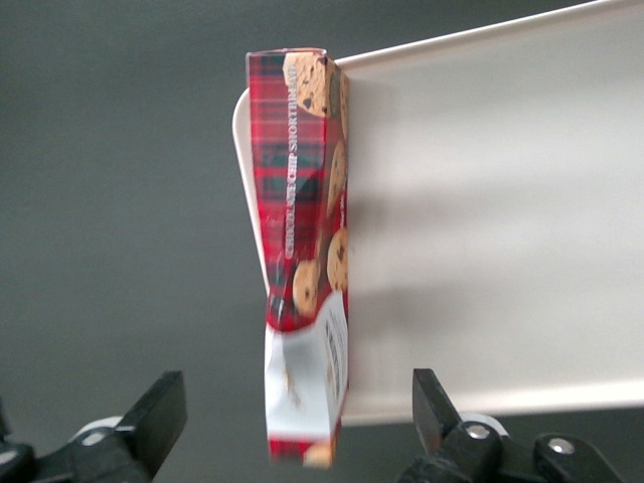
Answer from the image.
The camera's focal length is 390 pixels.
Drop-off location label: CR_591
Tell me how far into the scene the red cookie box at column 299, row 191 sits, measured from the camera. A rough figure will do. About 174mm
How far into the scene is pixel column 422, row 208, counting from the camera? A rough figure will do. About 235mm
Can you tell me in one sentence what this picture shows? A red tartan box of chocolate chip shortbread rests over the edge of an empty white tray on a dark grey surface, with black gripper parts at the bottom of the view.
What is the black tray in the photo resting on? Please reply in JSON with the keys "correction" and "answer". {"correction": "The tray is white, not black.", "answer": "It is resting on a dark grey surface."}
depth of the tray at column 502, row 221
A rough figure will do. About 230mm
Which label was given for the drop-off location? CR_591
